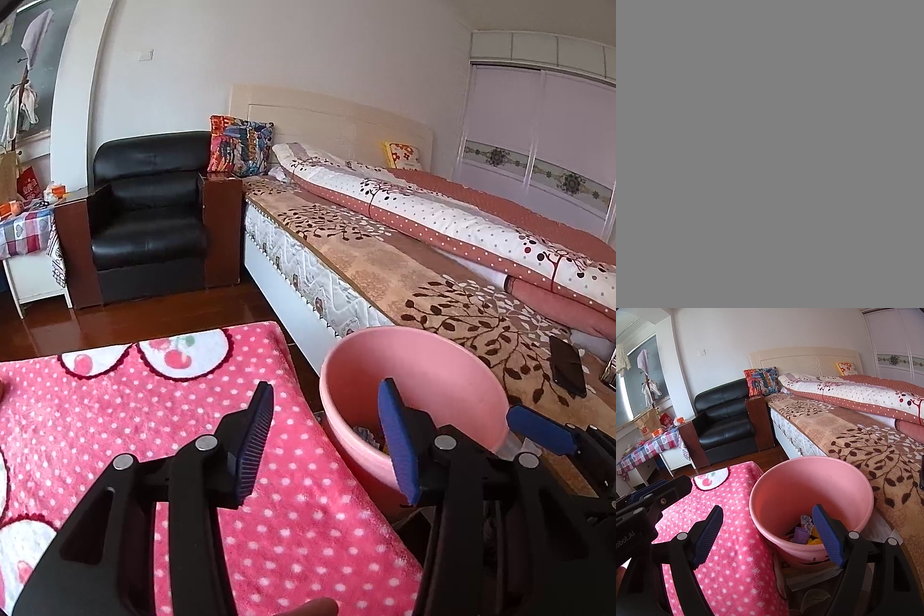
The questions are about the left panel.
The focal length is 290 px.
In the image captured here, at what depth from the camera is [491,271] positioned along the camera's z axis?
571 mm

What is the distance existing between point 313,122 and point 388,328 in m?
1.849

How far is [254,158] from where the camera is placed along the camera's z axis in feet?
5.118

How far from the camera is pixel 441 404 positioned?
1.266 feet

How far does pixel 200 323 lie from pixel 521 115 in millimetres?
3060

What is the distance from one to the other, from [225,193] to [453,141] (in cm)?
243.7

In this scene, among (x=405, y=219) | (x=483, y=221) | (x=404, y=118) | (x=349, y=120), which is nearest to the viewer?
(x=483, y=221)

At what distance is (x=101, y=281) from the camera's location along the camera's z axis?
1.110 m

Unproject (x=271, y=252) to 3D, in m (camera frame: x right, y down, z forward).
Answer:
(-0.135, -0.204, 1.066)

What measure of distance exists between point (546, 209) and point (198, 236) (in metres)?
2.650

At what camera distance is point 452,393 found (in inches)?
14.53

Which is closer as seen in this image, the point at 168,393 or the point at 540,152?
the point at 168,393

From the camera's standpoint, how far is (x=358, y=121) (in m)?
1.825

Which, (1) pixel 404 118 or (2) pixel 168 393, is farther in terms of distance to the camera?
(1) pixel 404 118

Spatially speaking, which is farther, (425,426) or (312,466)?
(312,466)

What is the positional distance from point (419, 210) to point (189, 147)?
1395 millimetres

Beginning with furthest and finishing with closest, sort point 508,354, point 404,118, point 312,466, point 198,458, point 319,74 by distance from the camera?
1. point 404,118
2. point 319,74
3. point 508,354
4. point 312,466
5. point 198,458

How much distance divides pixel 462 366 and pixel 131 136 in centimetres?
202.1

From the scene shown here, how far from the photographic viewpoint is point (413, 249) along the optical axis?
71.4 cm

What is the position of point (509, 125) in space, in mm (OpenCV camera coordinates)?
(1850, -1729, 1842)

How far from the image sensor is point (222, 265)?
1374 millimetres

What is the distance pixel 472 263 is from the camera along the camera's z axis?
621 mm

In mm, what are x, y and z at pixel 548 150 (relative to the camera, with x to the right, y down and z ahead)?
(2029, -1379, 1575)
